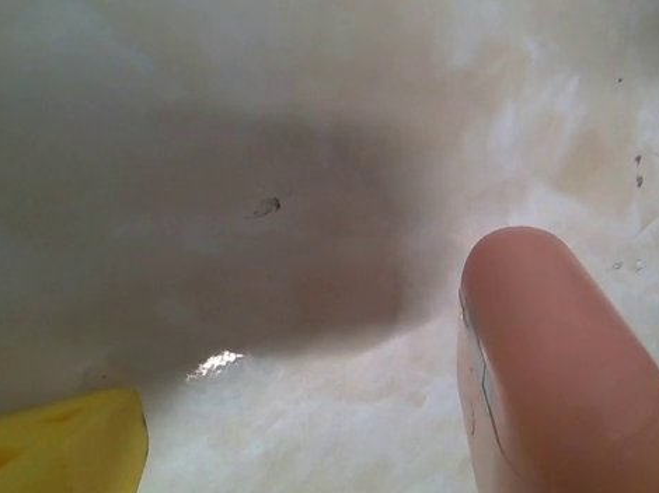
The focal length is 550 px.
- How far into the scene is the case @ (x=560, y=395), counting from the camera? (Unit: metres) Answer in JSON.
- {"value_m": 0.065}
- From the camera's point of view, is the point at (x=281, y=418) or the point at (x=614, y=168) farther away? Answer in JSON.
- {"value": "point at (x=614, y=168)"}
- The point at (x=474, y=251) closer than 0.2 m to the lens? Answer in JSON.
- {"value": true}
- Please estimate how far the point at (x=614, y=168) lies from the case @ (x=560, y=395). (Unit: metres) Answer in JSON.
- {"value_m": 0.133}
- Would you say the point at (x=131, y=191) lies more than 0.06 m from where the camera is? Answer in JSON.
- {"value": true}
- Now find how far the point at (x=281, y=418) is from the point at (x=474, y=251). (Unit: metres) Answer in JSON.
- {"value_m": 0.053}
